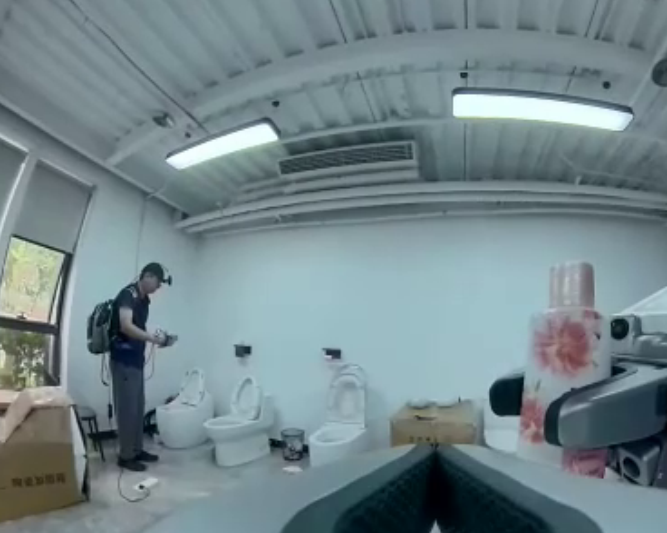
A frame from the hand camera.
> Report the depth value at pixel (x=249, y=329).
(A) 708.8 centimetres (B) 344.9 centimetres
B
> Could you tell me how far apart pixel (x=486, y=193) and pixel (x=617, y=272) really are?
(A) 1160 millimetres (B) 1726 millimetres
B
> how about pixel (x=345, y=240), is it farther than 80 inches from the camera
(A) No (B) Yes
B
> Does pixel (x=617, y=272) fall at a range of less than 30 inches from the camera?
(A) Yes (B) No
B
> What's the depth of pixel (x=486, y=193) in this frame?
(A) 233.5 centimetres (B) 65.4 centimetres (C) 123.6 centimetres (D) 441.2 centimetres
A
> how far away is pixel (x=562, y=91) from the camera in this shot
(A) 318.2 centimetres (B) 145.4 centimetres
B
